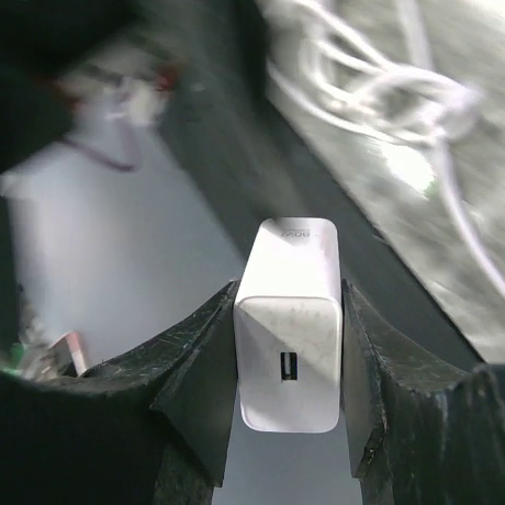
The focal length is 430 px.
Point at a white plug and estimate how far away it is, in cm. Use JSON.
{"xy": [289, 317], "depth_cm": 12.0}
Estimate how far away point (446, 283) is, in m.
0.294
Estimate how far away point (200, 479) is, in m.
0.088
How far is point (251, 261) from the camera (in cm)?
13.9
